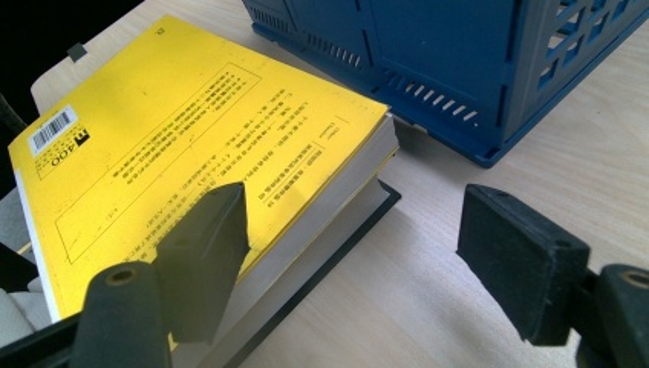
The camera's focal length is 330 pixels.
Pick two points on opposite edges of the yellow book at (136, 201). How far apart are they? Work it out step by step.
Actual span: about 14.6 cm
Edges: (42, 278), (296, 71)
Apparent span = sqrt((296 - 42)^2 + (278 - 71)^2) = 328 px
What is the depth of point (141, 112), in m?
0.187
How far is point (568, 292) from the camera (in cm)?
6.7
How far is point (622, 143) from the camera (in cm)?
15.0
